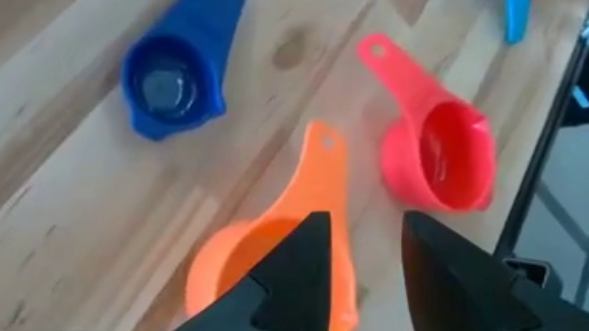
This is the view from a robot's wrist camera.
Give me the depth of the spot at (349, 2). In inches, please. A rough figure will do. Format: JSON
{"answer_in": 14}
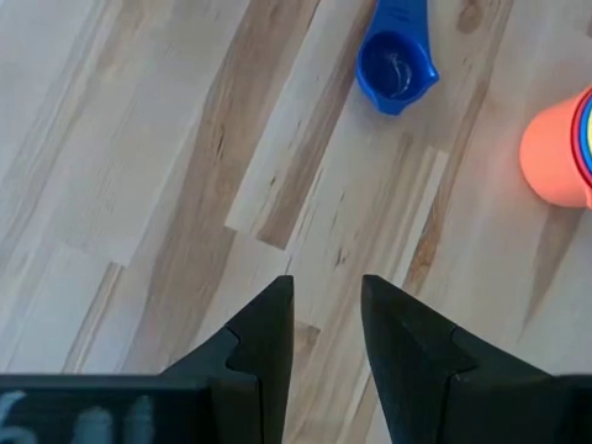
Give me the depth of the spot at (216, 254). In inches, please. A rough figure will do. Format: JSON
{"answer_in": 10}
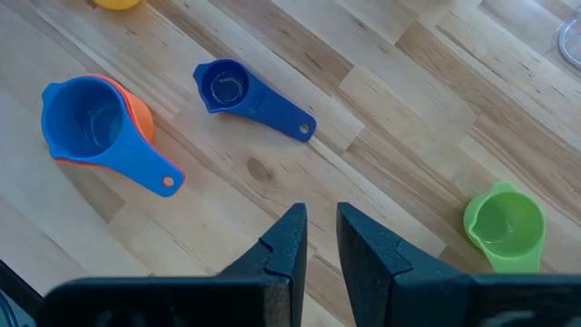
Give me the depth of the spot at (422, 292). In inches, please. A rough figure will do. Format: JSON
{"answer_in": 2}
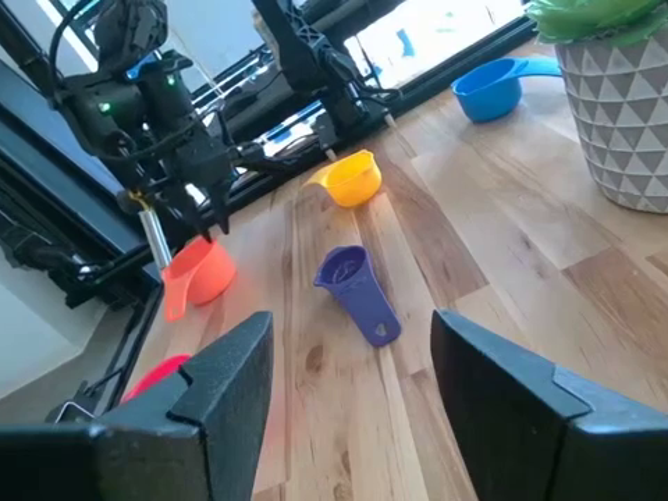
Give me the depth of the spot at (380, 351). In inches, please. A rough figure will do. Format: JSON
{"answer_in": 14}
